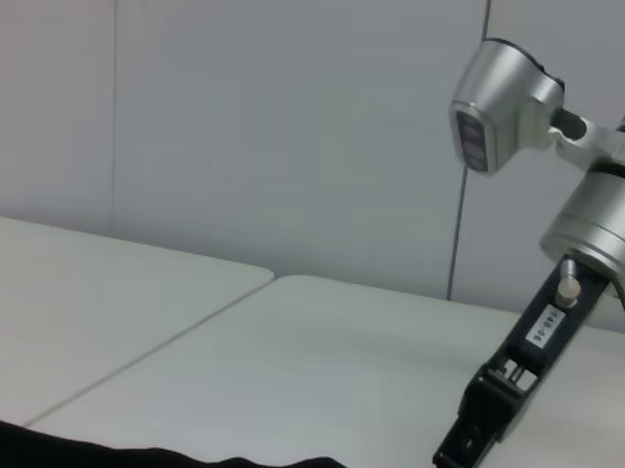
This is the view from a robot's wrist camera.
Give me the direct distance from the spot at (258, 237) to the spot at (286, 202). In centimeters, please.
5.1 centimeters.

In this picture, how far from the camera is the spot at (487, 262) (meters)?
0.882 meters.

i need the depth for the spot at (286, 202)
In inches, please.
36.8 inches.

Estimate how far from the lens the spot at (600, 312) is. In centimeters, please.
85.3 centimeters.

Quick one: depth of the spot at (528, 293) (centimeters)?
87.6 centimeters.

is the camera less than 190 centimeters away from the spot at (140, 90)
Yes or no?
Yes.

